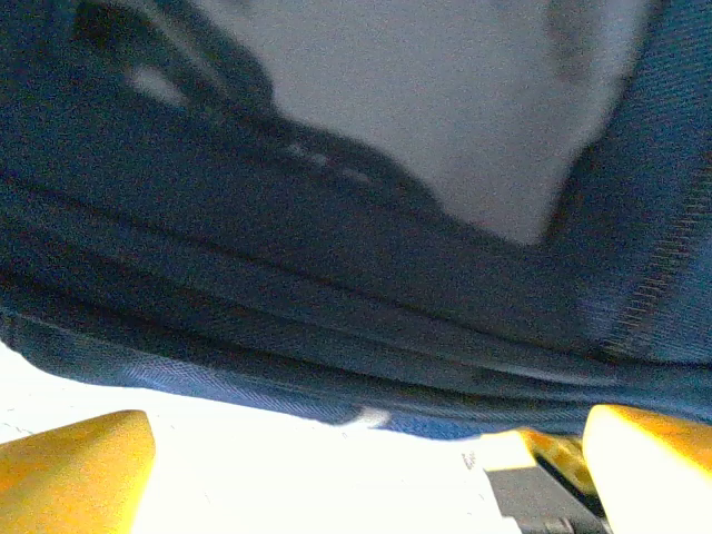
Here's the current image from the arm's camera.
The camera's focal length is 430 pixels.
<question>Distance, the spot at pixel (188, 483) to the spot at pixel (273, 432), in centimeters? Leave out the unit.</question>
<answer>4.2</answer>
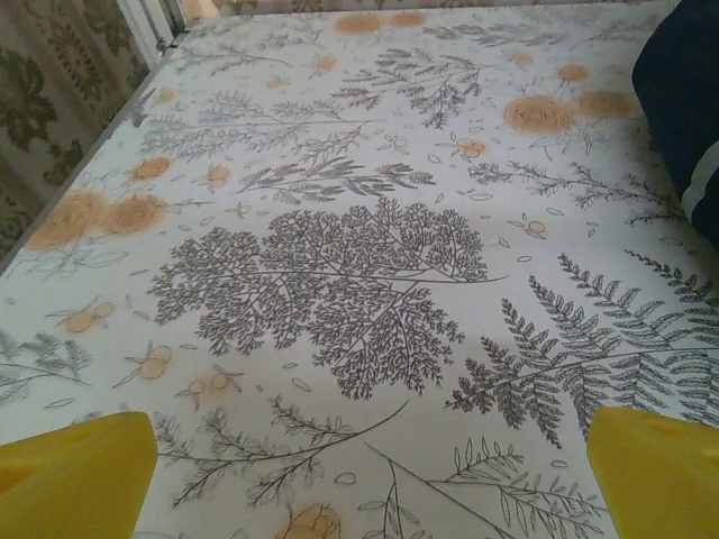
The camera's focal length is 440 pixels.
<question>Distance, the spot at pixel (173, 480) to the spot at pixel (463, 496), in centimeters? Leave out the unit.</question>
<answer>10.0</answer>
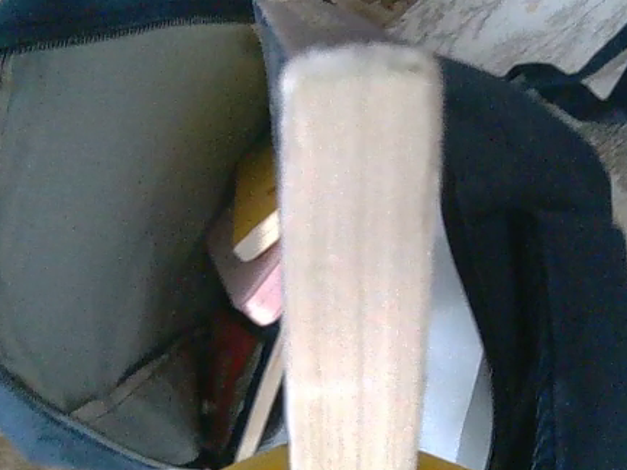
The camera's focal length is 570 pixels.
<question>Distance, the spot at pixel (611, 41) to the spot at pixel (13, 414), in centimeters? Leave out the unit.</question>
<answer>40.6</answer>
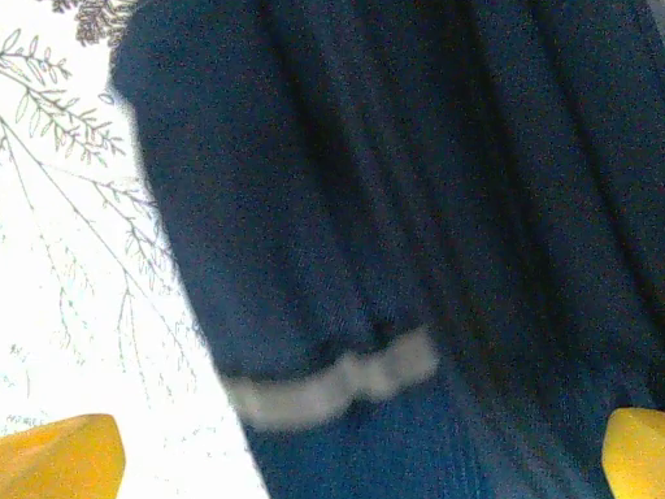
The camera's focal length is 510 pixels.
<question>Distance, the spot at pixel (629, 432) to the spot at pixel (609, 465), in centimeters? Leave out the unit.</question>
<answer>1.2</answer>
